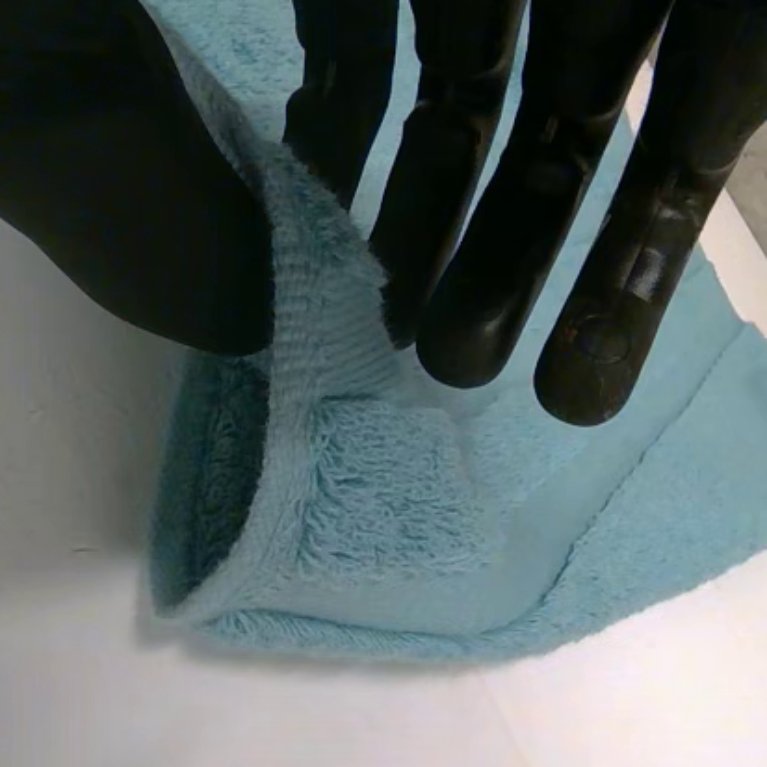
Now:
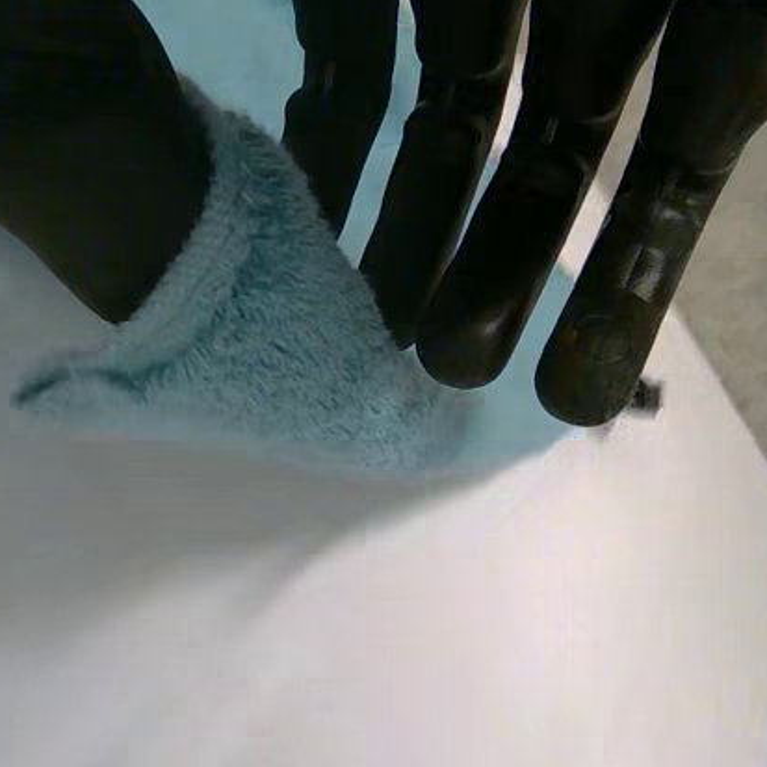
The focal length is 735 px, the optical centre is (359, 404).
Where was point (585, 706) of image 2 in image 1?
out of view
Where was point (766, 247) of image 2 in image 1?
out of view
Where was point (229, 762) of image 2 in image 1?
out of view
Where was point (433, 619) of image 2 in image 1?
out of view
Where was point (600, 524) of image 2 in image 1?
out of view
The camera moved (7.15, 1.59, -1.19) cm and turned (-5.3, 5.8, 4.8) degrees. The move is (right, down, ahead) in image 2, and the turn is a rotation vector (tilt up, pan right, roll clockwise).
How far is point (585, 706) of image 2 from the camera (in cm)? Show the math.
Match in image 1: out of view, so can't triangulate
Depth by eye ≈ 28.3 cm
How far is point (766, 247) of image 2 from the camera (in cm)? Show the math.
Match in image 1: out of view, so can't triangulate
Depth by eye ≈ 57.1 cm
